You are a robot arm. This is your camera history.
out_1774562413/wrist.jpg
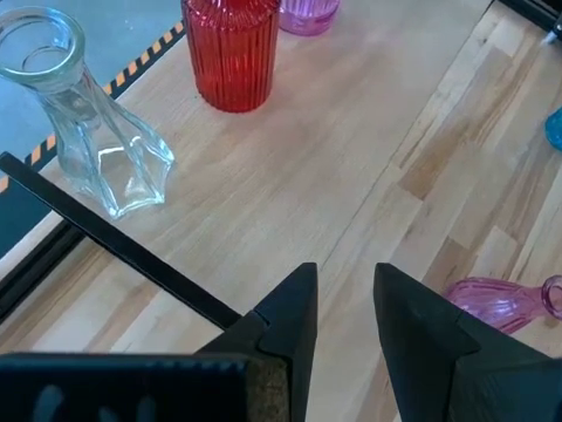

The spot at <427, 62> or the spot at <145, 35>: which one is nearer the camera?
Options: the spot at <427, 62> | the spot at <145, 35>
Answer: the spot at <427, 62>
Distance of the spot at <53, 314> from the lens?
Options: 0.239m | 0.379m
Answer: 0.379m
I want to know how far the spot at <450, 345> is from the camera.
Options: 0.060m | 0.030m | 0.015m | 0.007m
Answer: 0.060m
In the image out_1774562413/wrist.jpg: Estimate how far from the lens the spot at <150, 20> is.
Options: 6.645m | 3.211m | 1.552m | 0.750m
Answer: 1.552m
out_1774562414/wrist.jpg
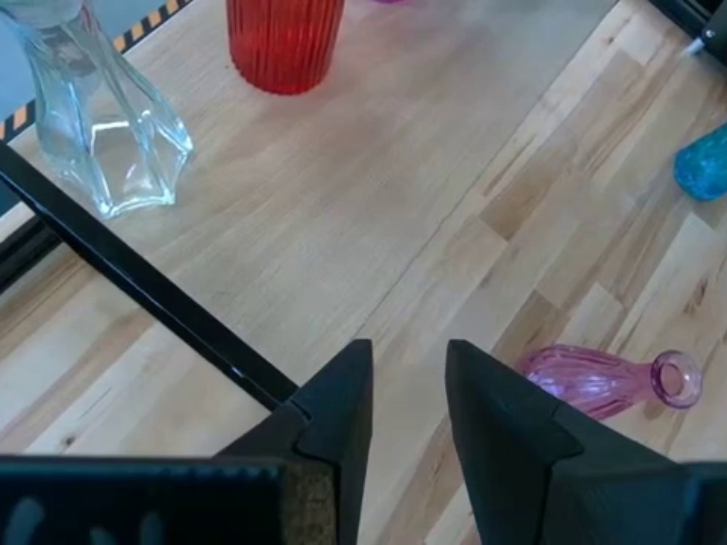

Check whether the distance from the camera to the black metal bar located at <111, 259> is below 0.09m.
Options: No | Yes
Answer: No
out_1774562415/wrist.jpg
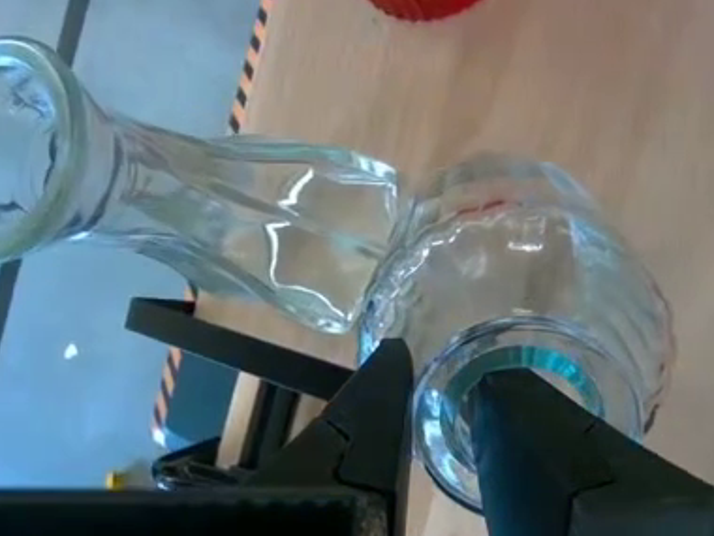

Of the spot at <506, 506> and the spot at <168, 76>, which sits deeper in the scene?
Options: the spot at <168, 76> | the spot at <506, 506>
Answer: the spot at <168, 76>
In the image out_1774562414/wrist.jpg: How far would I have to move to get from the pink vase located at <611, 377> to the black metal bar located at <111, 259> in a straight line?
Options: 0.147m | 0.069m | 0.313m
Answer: 0.313m
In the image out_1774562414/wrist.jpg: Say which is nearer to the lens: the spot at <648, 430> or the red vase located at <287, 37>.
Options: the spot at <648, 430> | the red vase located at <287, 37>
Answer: the red vase located at <287, 37>
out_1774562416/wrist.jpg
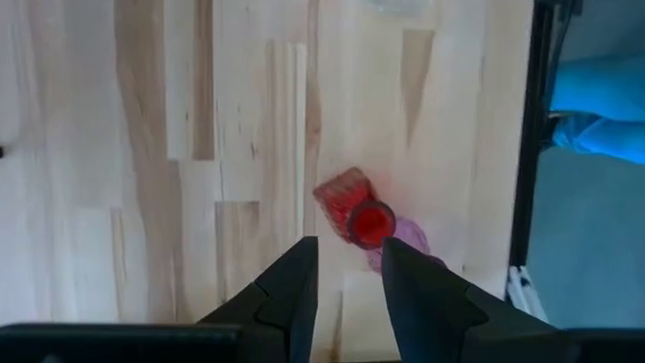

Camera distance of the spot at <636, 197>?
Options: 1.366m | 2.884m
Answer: 1.366m
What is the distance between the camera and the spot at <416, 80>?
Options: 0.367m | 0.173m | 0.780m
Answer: 0.367m
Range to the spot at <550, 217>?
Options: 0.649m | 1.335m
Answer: 1.335m
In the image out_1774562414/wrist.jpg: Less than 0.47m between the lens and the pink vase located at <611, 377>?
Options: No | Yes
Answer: Yes
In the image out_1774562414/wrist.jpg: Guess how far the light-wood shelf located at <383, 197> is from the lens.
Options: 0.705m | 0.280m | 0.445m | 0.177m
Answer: 0.280m
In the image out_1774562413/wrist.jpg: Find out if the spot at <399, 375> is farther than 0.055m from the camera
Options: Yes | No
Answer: Yes
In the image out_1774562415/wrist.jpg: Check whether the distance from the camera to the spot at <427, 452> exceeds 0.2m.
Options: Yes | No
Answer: No
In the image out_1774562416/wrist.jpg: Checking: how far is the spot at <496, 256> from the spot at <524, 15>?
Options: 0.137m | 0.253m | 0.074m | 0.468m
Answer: 0.253m
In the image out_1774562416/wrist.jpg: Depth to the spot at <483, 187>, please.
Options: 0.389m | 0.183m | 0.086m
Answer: 0.389m
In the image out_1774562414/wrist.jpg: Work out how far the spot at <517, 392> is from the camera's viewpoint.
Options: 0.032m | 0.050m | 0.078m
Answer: 0.078m
